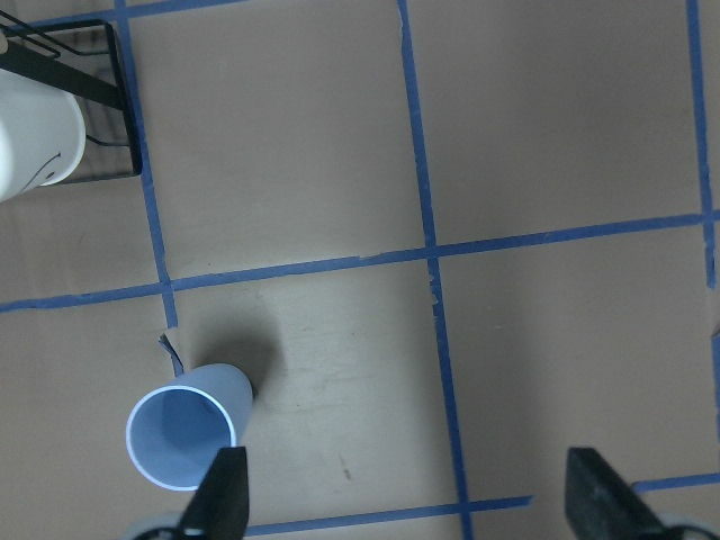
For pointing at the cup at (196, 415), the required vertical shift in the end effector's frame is down.
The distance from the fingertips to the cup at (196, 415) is 13.9 inches.
